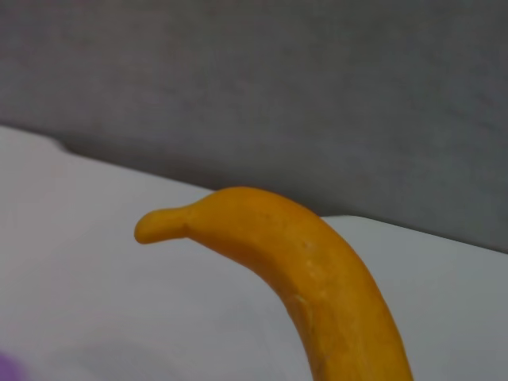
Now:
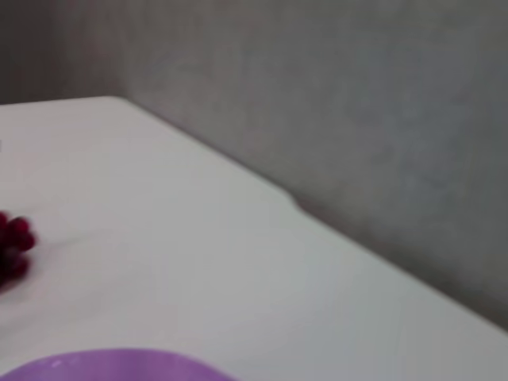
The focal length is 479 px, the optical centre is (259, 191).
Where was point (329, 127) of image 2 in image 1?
[69, 54]
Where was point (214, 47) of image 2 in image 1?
out of view
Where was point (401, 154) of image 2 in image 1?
[143, 66]
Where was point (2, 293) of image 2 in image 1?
out of view
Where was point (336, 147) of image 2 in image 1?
[85, 73]
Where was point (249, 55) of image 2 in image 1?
out of view
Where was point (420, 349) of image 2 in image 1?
[194, 244]
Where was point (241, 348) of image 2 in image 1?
[3, 303]
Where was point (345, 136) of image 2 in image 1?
[88, 60]
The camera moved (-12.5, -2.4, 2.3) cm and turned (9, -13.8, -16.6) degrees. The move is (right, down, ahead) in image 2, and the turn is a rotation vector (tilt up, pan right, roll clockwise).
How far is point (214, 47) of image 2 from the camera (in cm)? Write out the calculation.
Same point in image 1: out of view, so can't triangulate
Depth ≈ 70.1 cm
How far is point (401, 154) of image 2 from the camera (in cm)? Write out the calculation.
Same point in image 1: (143, 66)
Lens distortion: small
With the camera's turn undone = (143, 66) rotated by (-9, 13.8, 16.6) degrees = (289, 135)
Disparity in x = 289 - 401 = -112 px
Pixels from centre = 289 - 259 = 30 px
Depth = (focal length * move right - pixels from centre * move ahead) / disparity = (479 * (-12.5) - 30 * 2.3) / (-112) = (-5987.5 - 69) / (-112) = -6056.5 / (-112) = 54.1 cm
